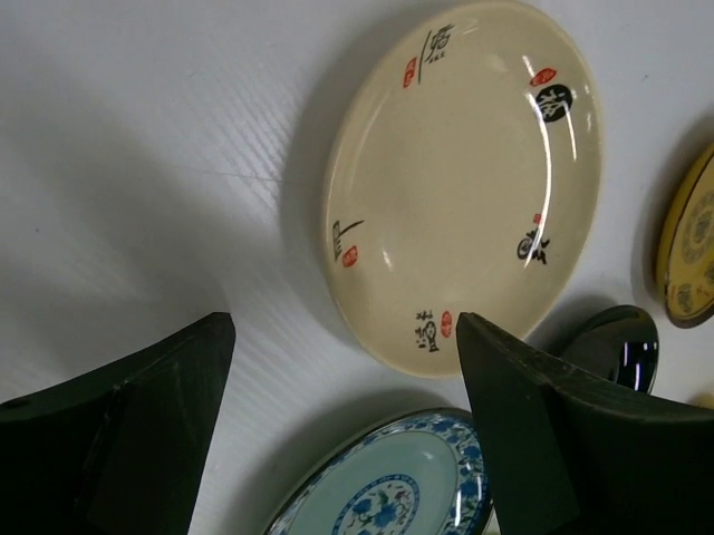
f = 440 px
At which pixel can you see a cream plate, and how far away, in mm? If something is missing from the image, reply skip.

(463, 184), 189mm

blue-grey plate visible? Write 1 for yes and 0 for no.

1

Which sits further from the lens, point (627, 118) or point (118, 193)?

point (627, 118)

